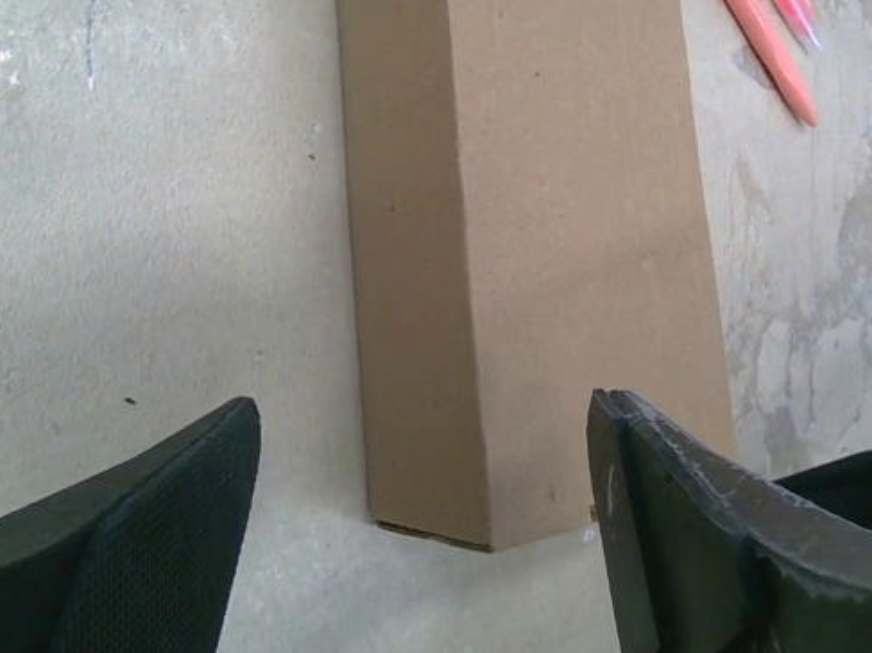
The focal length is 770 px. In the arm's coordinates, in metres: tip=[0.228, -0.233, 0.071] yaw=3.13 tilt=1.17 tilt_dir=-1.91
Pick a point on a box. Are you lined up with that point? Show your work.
Box: pixel (534, 279)
Spot straight below the gripper: (299, 415)
Error right in the image ≈ 0.033 m
Error up in the image ≈ 0.030 m
Image right, in the arm's axes = (cos(yaw), sin(yaw)) = (cos(3.13), sin(3.13)) = (-1.000, 0.012)
Image up, in the arm's axes = (-sin(yaw), cos(yaw)) = (-0.012, -1.000)
Move = error right × image right + error up × image up = 0.033 × (-1.000, 0.012) + 0.030 × (-0.012, -1.000) = (-0.033, -0.030) m
New position = tip + move = (0.228, -0.233) + (-0.033, -0.030) = (0.195, -0.263) m
Distance to move = √((-0.033)² + (-0.030)²) = 0.045 m
Lined up (within 0.02 m)? 0.045 ≥ 0.02, so no
